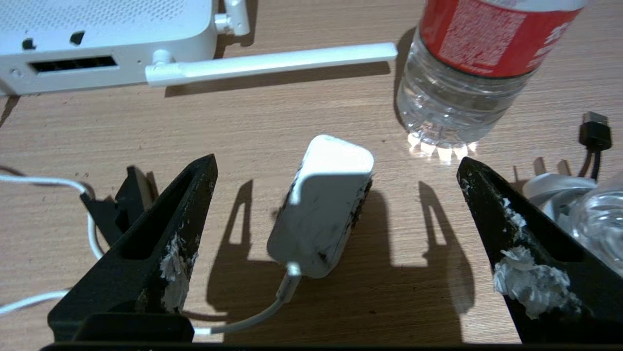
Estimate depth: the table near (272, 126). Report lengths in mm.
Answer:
206 millimetres
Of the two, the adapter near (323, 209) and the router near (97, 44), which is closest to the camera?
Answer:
The adapter
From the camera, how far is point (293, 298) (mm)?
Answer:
154 millimetres
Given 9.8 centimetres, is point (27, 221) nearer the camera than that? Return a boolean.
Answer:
False
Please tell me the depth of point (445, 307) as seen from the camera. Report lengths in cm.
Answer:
15.1 centimetres
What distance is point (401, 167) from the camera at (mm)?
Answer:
191 millimetres
